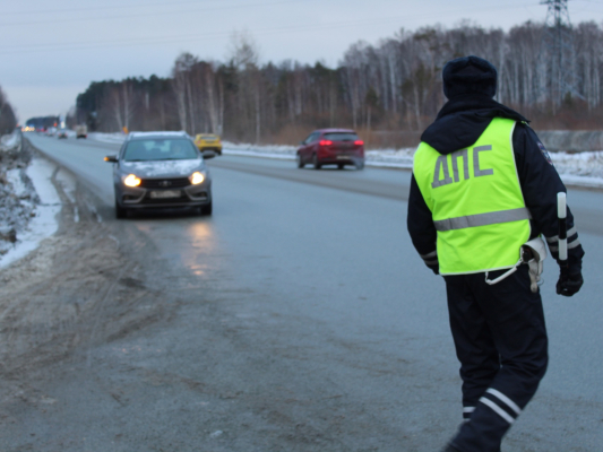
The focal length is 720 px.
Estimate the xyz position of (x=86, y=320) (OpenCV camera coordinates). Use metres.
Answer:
(-1.84, 0.81, 6.18)

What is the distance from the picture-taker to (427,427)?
3.66m

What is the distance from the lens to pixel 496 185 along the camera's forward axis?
2.78m

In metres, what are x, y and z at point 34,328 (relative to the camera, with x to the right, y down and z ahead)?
(-2.20, 0.84, 5.95)

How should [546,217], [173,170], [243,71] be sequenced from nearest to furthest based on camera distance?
[546,217] → [173,170] → [243,71]

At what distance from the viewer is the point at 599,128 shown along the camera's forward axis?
98.4ft

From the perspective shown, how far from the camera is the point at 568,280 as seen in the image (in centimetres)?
278

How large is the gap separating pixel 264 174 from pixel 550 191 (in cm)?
2278

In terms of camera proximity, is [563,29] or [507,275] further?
[563,29]

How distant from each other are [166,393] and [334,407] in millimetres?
1034

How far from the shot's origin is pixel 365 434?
360 cm

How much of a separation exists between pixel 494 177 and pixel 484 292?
448 mm

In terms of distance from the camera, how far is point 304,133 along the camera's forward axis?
58.0 meters

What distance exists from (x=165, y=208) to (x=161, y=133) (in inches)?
67.7

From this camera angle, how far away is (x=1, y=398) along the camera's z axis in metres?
4.31

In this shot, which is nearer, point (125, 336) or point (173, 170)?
point (125, 336)

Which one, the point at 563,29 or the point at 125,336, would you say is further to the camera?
the point at 563,29

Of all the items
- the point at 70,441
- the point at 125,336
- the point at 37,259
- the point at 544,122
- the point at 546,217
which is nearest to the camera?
the point at 546,217

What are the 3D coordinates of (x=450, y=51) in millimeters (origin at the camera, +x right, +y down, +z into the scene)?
(16304, -19084, 78351)

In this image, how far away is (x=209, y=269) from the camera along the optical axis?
8382 mm

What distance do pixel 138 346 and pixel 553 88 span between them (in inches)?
2712

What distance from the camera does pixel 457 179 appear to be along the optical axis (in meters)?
2.86

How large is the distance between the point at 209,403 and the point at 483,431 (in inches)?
73.9
